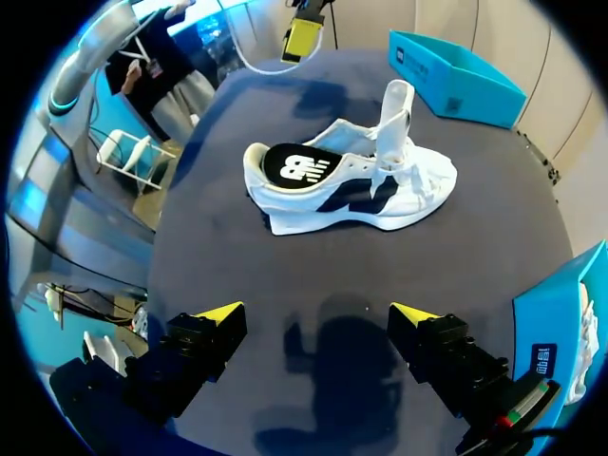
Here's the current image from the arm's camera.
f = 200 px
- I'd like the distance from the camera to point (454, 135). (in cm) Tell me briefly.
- Seen from the camera, point (454, 135) lies at a depth of 31.8 centimeters.
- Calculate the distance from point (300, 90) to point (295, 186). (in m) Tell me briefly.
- A string stretched from point (300, 90) to point (295, 186) would measure 0.406 meters.
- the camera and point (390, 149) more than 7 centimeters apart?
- Yes.
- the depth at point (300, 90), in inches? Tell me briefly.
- Measured from the camera, point (300, 90) is 17.3 inches away.
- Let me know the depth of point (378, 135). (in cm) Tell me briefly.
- In this image, the depth of point (378, 135) is roughly 14.8 centimeters.
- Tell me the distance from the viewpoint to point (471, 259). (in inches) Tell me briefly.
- Looking through the camera, point (471, 259) is about 8.9 inches away.
